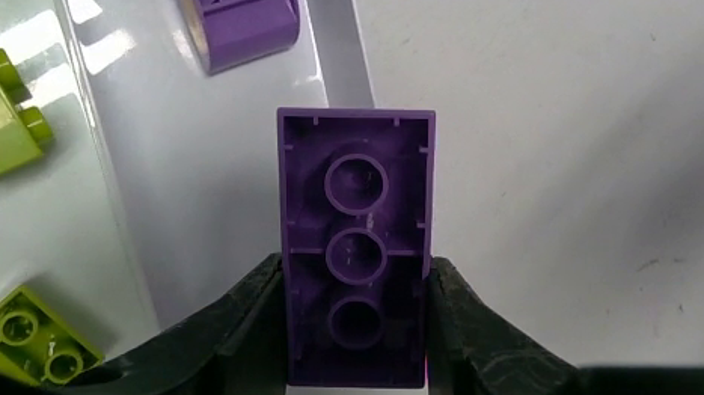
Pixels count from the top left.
Q: For the purple brick at (353, 166) to end up at the small green lego at (21, 339), does it shift right or left?
A: Left.
Q: Based on the image, is the purple brick at (353, 166) less than 0.057 meters across?
A: Yes.
Q: in the photo, does the purple brick at (353, 166) have to go down or up to get to the small green lego at (21, 339)?
A: Down.
